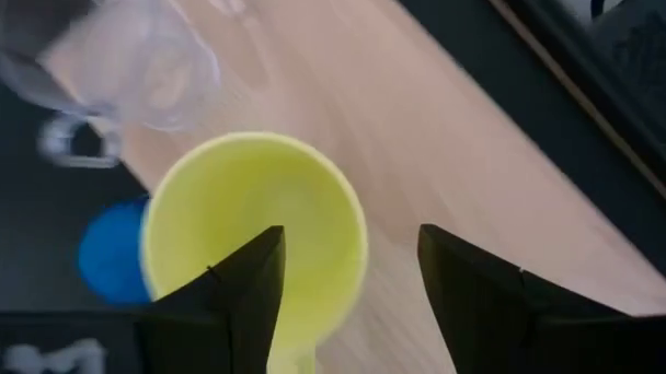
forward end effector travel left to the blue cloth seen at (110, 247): 13.1 cm.
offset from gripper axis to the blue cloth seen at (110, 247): 16.5 cm to the left, 8.5 cm down.
